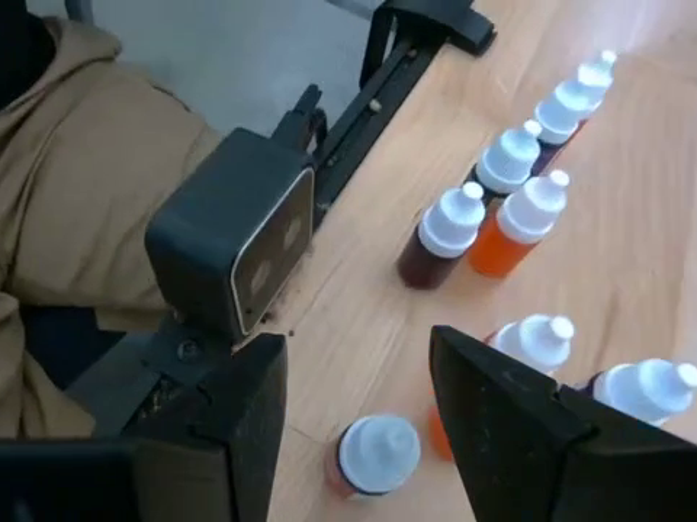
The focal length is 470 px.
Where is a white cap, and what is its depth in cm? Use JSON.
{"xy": [378, 450], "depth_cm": 10.5}
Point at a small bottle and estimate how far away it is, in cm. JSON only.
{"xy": [443, 238], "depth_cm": 14.5}
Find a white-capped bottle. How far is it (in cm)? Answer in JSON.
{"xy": [646, 389], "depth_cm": 12.0}
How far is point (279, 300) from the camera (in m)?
0.164
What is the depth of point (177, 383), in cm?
14.6
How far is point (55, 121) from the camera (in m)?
0.368
